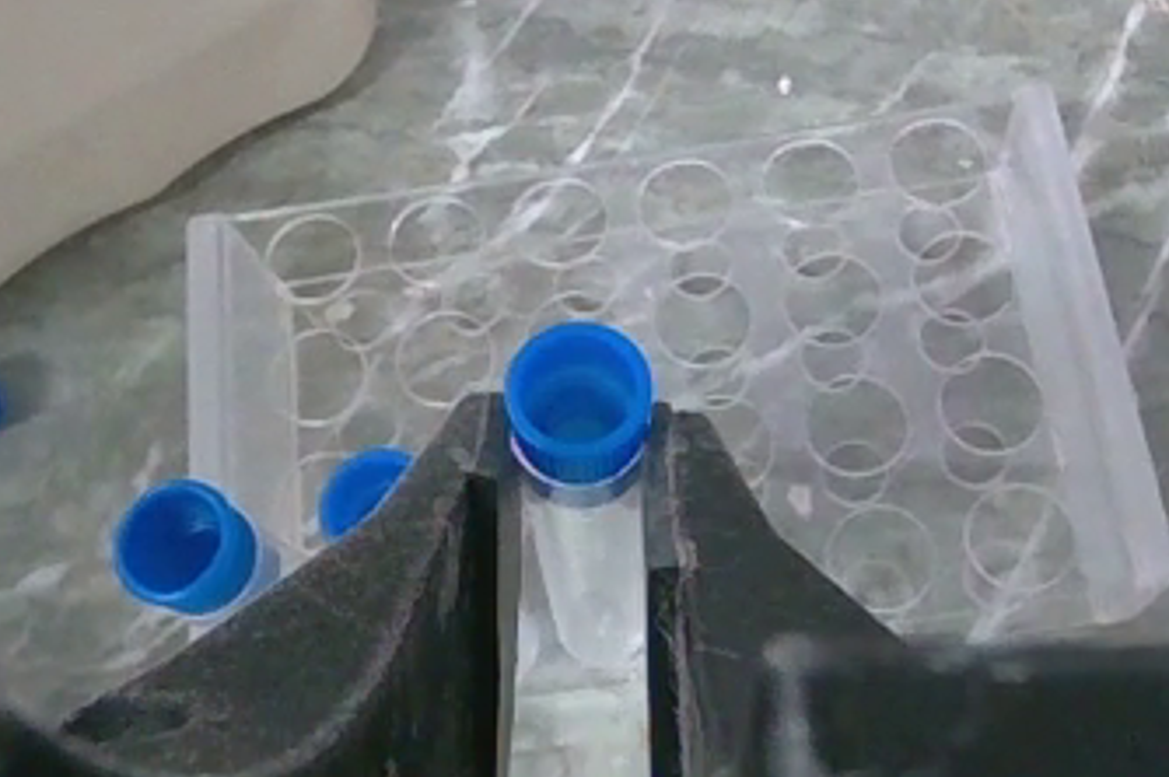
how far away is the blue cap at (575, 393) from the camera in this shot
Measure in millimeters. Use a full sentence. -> From the lens, the blue cap at (575, 393) is about 140 millimeters away.
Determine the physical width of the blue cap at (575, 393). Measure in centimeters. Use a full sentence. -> The blue cap at (575, 393) measures 1.3 centimeters across.
